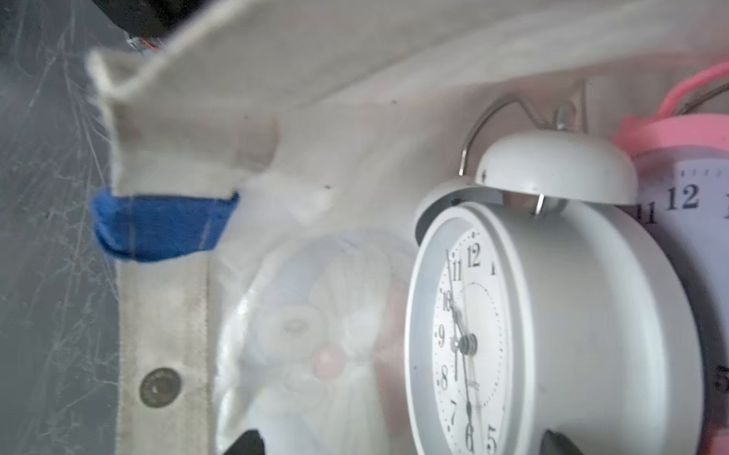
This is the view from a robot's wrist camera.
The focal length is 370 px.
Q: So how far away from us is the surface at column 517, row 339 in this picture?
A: Its depth is about 9.3 cm.
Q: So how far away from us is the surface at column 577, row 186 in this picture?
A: Its depth is about 10.2 cm.
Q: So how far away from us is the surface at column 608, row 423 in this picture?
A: Its depth is about 9.1 cm.
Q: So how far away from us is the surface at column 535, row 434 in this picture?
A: Its depth is about 9.0 cm.
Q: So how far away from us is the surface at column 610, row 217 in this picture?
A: Its depth is about 10.3 cm.
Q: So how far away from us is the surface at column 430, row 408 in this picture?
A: Its depth is about 14.8 cm.
